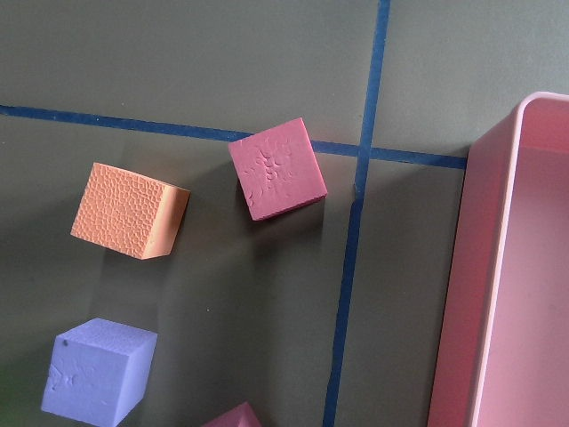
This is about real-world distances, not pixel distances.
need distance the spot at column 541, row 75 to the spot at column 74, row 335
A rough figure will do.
44 centimetres
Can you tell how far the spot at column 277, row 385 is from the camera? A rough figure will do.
36 centimetres
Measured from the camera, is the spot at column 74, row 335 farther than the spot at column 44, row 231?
no
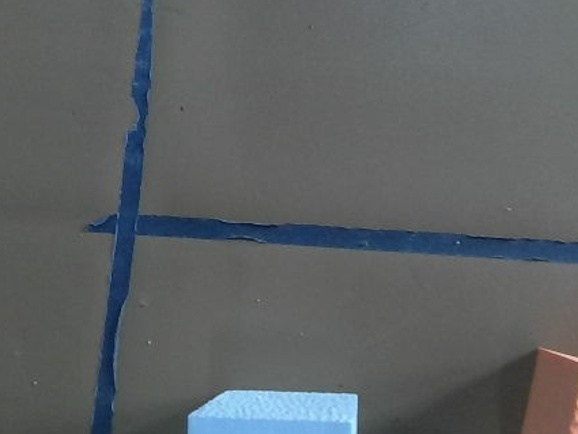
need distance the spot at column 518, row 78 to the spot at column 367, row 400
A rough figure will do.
16 centimetres
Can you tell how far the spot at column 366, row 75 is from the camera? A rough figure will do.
29 centimetres
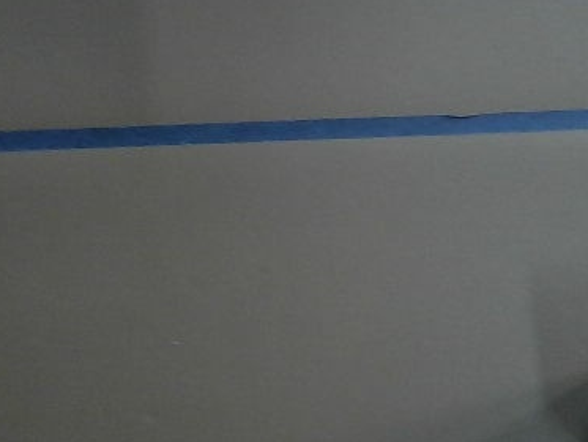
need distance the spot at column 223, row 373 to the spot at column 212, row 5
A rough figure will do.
18 centimetres
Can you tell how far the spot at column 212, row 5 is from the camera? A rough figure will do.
34 centimetres
